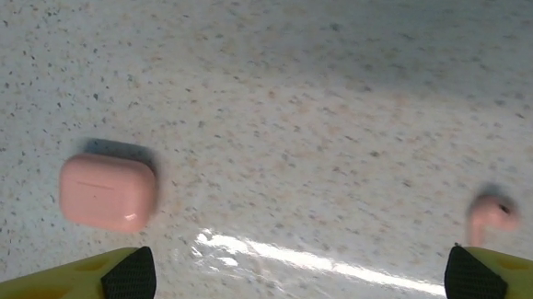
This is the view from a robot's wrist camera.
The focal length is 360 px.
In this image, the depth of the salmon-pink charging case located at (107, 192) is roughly 20.9 cm.
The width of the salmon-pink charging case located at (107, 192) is 5.7 cm.
